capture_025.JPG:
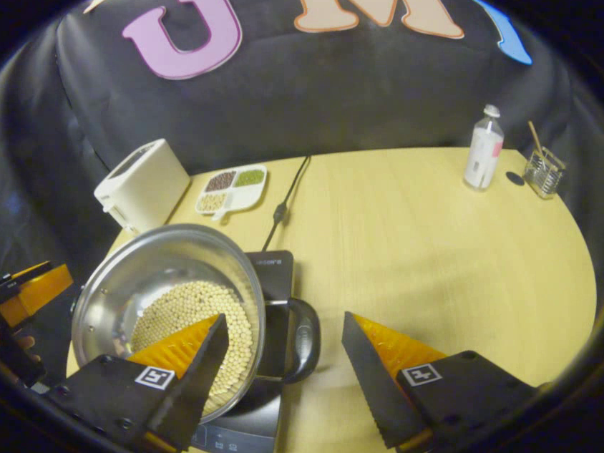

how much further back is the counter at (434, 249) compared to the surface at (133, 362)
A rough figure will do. 25 cm
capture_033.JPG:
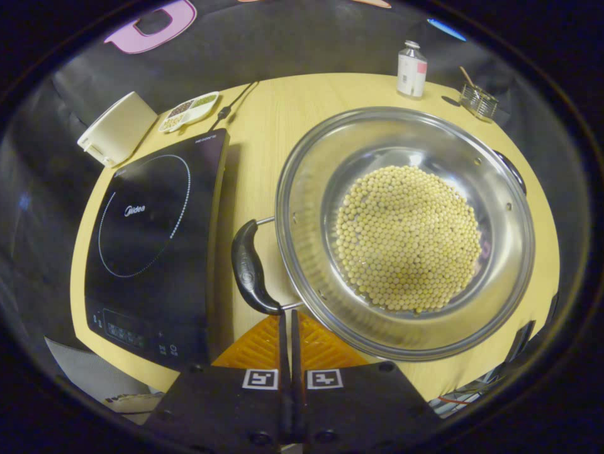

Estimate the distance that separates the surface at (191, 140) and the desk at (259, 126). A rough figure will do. 13 cm
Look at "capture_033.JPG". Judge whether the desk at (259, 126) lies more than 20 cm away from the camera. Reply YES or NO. YES
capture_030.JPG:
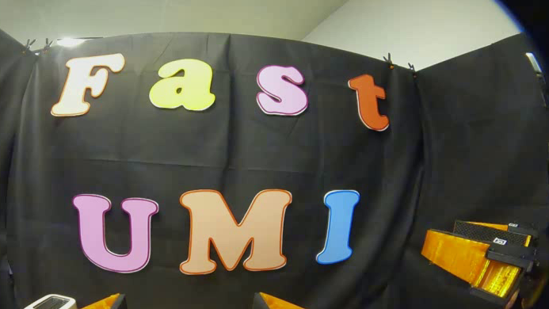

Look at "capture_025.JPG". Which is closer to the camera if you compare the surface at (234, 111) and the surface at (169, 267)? The surface at (169, 267)
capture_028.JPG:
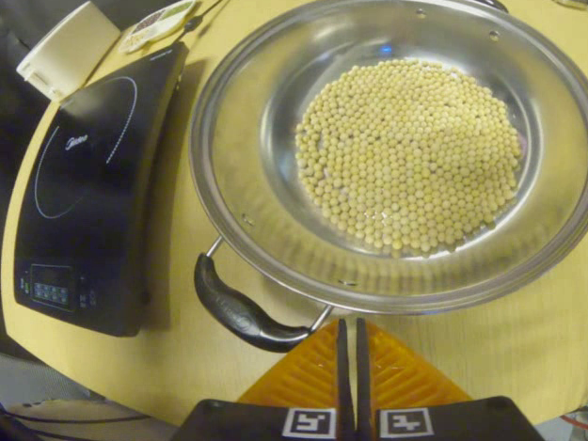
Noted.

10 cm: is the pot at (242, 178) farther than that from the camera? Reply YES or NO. YES
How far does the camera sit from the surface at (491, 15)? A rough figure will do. 15 cm
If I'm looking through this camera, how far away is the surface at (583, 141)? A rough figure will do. 12 cm
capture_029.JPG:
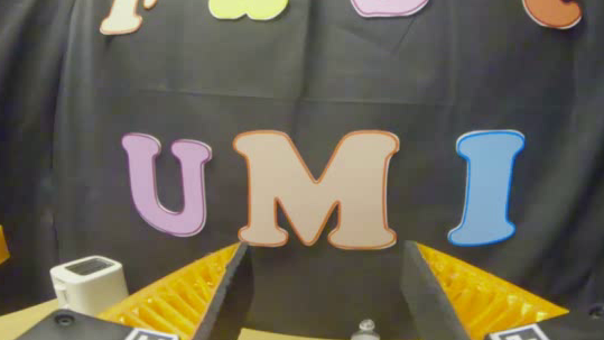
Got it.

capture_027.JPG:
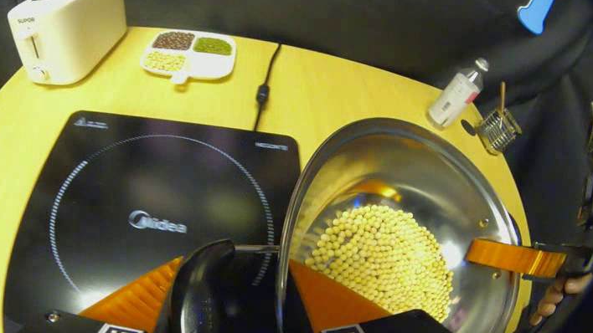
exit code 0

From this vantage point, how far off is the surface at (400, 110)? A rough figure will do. 49 cm
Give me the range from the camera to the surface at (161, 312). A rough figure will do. 8 cm
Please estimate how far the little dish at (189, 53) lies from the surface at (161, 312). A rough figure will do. 43 cm
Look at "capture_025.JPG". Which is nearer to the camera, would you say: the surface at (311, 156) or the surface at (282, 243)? The surface at (282, 243)
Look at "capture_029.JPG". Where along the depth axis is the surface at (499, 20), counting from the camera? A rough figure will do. 68 cm
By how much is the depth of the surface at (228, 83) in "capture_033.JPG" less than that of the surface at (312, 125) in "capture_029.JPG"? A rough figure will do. 40 cm
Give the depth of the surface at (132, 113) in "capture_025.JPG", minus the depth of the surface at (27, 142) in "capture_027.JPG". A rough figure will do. 19 cm
